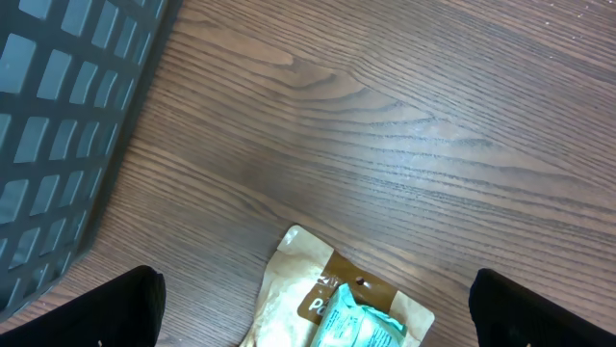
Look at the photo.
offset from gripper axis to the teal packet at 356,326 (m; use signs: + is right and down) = 0.037, 0.146
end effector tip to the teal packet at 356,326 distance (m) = 0.180
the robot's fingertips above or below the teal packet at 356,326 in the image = above
